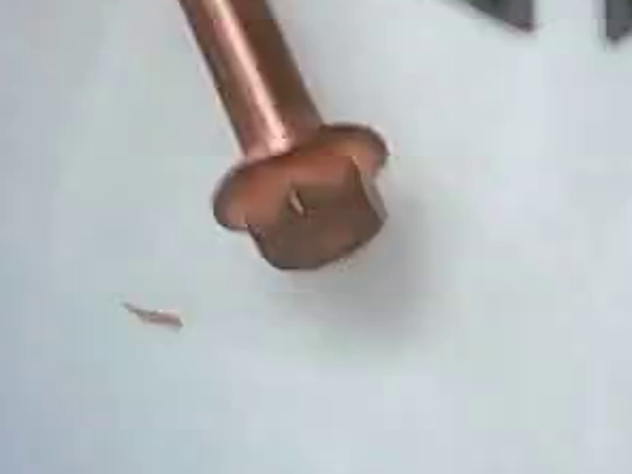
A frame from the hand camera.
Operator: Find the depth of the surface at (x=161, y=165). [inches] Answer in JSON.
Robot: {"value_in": 9.3}
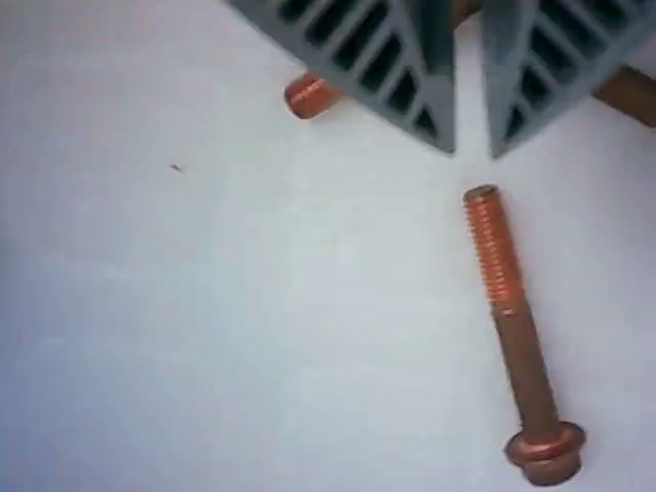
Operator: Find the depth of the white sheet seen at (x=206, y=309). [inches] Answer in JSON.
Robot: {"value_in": 9.0}
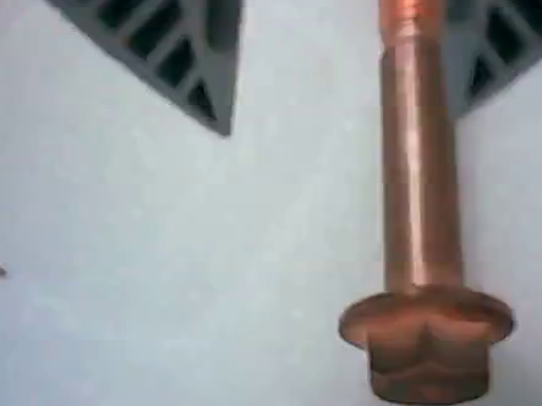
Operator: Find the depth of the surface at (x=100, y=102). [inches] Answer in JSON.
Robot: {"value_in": 5.9}
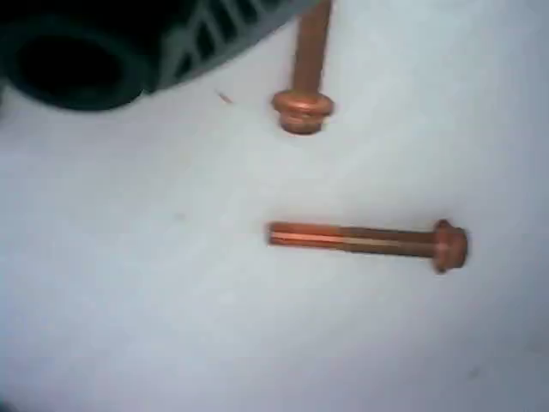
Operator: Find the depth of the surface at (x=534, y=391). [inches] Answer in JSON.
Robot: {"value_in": 8.6}
